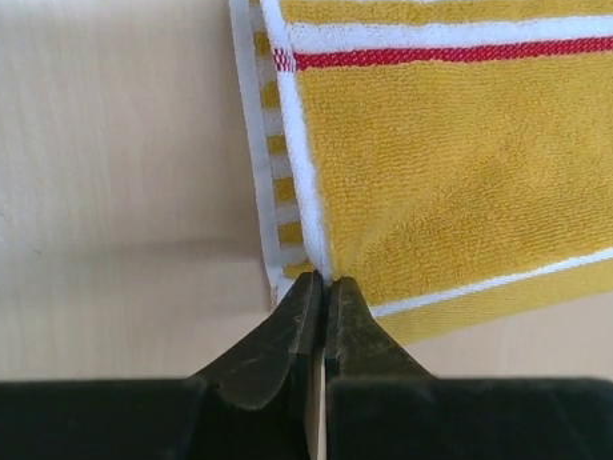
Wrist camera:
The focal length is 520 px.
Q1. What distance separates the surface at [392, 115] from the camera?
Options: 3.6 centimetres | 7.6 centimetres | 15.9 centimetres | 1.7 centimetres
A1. 15.9 centimetres

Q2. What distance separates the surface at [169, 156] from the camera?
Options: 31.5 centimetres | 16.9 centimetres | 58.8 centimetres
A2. 16.9 centimetres

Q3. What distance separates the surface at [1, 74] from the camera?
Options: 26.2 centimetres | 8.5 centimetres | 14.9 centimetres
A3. 14.9 centimetres

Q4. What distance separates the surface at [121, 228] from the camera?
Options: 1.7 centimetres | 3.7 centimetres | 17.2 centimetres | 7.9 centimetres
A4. 17.2 centimetres

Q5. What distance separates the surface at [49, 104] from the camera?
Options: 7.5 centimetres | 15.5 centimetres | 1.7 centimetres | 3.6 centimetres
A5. 15.5 centimetres

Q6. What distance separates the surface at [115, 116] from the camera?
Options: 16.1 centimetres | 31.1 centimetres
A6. 16.1 centimetres

